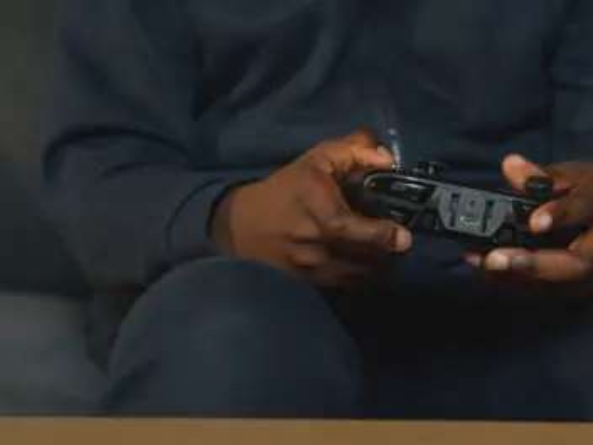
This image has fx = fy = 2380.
**Question:** Measure the black game controller seen at column 455, row 208 for me, longest side. (in m)
**Answer:** 0.14

**Question:** Could you estimate how far the black game controller seen at column 455, row 208 is from the camera? (in m)
**Answer:** 1.44

